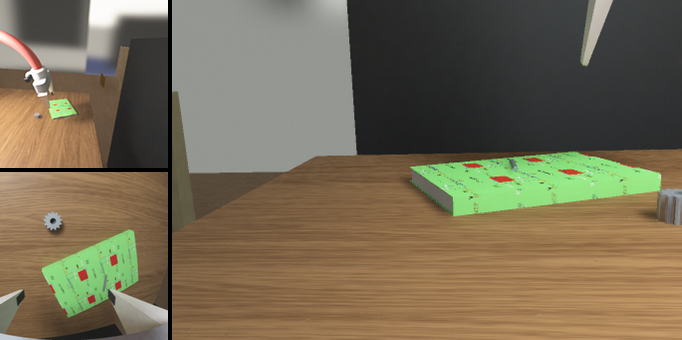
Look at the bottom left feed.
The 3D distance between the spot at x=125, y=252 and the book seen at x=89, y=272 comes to 96 mm.
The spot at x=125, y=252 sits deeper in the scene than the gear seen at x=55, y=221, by 79 mm.
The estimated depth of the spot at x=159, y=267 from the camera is 392 mm.
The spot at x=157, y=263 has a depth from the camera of 378 mm.
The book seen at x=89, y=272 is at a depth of 270 mm.
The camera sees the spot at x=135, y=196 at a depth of 268 mm.
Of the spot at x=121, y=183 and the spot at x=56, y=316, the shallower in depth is the spot at x=121, y=183.
